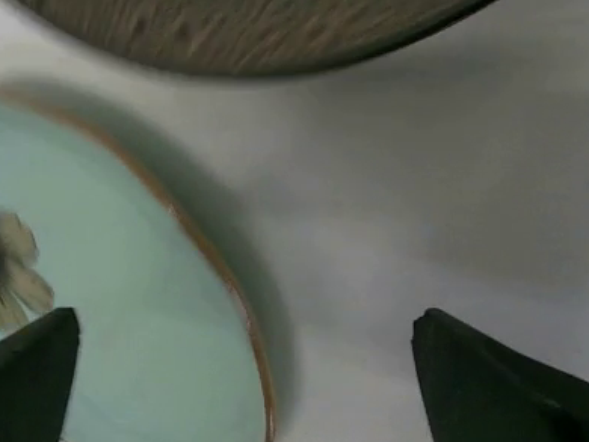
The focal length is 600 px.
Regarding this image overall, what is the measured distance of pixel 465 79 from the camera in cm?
13.4

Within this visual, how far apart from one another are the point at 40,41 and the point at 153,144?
0.053 m

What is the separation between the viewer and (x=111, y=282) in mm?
238

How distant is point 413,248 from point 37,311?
20.1 cm

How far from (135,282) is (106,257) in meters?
0.016

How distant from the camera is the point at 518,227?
0.145m

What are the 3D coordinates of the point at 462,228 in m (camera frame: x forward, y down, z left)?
(0.152, 0.002, -0.042)

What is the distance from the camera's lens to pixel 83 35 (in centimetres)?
16.5

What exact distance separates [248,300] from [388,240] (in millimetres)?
62

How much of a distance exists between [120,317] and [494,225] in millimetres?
162

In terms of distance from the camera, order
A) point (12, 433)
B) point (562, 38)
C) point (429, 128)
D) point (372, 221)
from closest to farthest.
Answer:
1. point (12, 433)
2. point (562, 38)
3. point (429, 128)
4. point (372, 221)

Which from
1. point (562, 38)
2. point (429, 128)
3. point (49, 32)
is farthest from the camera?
point (49, 32)

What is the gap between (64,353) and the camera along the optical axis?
0.132m

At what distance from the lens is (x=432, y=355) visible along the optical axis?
13.6 cm

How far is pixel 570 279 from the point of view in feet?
0.477

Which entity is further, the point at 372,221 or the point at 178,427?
the point at 178,427

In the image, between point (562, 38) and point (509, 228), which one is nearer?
point (562, 38)

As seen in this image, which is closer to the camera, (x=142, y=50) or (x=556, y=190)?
(x=556, y=190)

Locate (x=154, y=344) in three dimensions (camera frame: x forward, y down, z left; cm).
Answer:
(24.4, 5.2, 5.9)

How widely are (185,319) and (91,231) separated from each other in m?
0.051

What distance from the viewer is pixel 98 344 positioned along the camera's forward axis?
0.267 metres

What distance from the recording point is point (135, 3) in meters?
0.154

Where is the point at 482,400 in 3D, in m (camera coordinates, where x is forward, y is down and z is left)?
(0.108, 0.032, -0.034)
